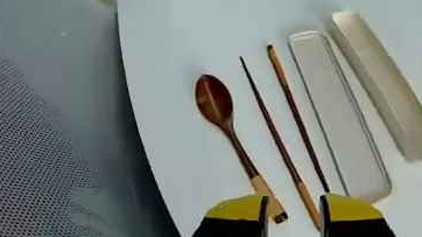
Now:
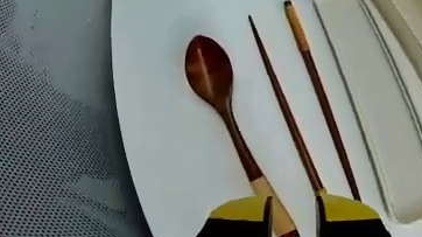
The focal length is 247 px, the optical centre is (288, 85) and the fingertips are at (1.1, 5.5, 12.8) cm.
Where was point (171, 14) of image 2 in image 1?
[176, 55]
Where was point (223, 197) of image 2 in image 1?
[223, 197]
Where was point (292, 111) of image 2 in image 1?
[277, 129]
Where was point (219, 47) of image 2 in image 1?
[220, 82]
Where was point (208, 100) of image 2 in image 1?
[215, 122]
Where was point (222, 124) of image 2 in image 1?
[227, 138]
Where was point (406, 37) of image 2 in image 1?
[361, 73]
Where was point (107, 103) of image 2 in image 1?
[118, 126]
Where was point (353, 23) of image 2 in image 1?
[320, 63]
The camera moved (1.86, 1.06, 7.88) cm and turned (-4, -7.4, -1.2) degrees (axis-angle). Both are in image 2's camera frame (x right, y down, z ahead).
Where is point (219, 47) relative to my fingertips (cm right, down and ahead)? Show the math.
Match in image 1: (220, 82)
Lens distortion: small
Without the rotation = (220, 82) rotated by (4, 7.4, 1.2) degrees = (253, 64)
Shift in x = 253 − 219 = 34 px
Pixels from centre = 253 − 288 = -35 px
Depth = (focal length × move right − pixels from centre × move ahead) / shift = (247 × 1.86 − (-35) × 7.88) / 34 = (459.42 − (-275.8)) / 34 = 735.22 / 34 = 21.6 cm
Right of the camera ≈ -6.2 cm
Down from the camera ≈ -3.5 cm
From the fingertips = (right, down, depth) − fingertips = (-6.2, -3.5, 21.6) − (1.1, 5.5, 12.8) = (-7.3, -9.0, 8.8) cm
Between the fingers? no
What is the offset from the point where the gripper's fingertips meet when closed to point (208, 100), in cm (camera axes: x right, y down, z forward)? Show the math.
Match in image 1: (215, 122)
Lens distortion: small
Without the rotation = (215, 122) rotated by (4, 7.4, 1.2) degrees = (248, 103)
Shift in x = 248 − 208 = 40 px
Pixels from centre = 248 − 288 = -40 px
Depth = (focal length × move right − pixels from centre × move ahead) / shift = (247 × 1.86 − (-40) × 7.88) / 40 = (459.42 − (-315.2)) / 40 = 774.62 / 40 = 19.4 cm
Right of the camera ≈ -6.6 cm
Down from the camera ≈ 1.2 cm
From the fingertips = (right, down, depth) − fingertips = (-6.6, 1.2, 19.4) − (1.1, 5.5, 12.8) = (-7.7, -4.3, 6.6) cm
Between the fingers? no
